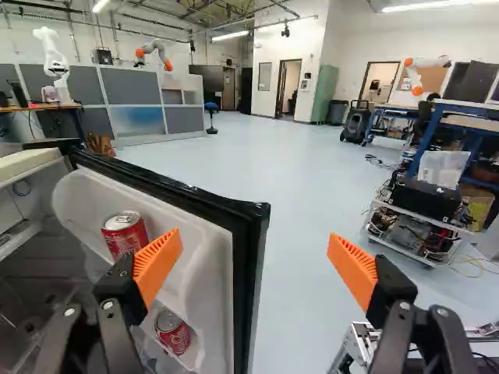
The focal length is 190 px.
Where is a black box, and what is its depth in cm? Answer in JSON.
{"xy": [430, 200], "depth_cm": 106.7}
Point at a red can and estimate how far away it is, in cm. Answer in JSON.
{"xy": [123, 229], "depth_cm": 26.0}
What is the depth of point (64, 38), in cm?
495.5
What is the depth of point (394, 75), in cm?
517.9
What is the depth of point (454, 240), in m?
1.077
